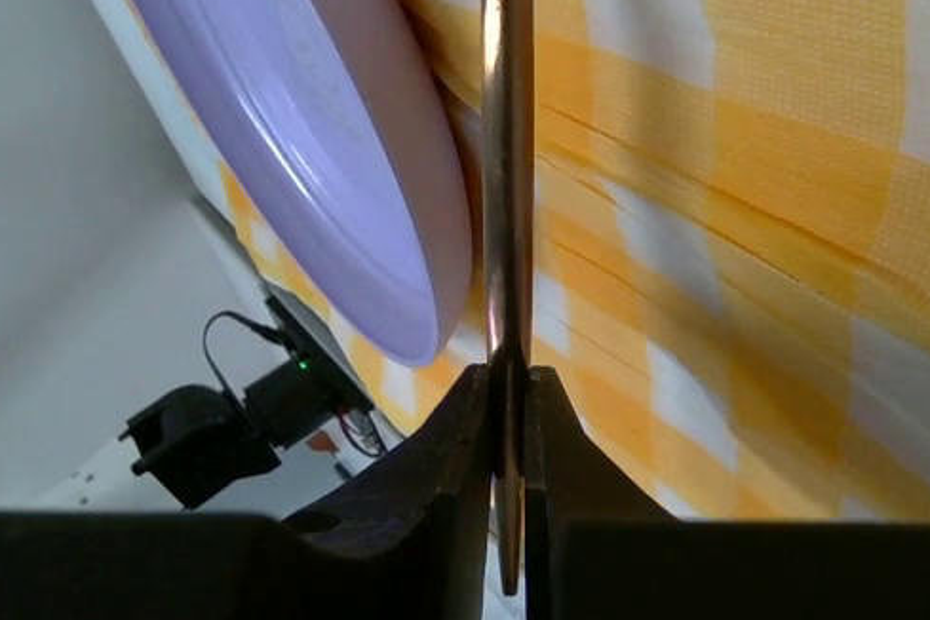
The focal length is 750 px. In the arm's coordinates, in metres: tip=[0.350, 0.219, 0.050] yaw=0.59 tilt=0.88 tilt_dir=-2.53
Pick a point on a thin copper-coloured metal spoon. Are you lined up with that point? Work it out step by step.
Thin copper-coloured metal spoon: pixel (506, 118)
Spot straight below the gripper: (616, 308)
Error right in the picture ~ -0.004 m
Error up in the picture ~ 0.058 m
Picture right, in the arm's axes = (cos(yaw), sin(yaw)) = (cos(0.59), sin(0.59)) = (0.831, 0.556)
Picture up, in the arm's axes = (-sin(yaw), cos(yaw)) = (-0.556, 0.831)
Move = error right * picture right + error up * picture up = -0.004 * (0.831, 0.556) + 0.058 * (-0.556, 0.831) = (-0.036, 0.046) m
Target = tip + move = (0.350, 0.219) + (-0.036, 0.046) = (0.314, 0.265) m
Distance to move = sqrt((-0.036)**2 + 0.046**2) = 0.058 m
Lined up (within 0.02 m)? 0.058 >= 0.02, so no
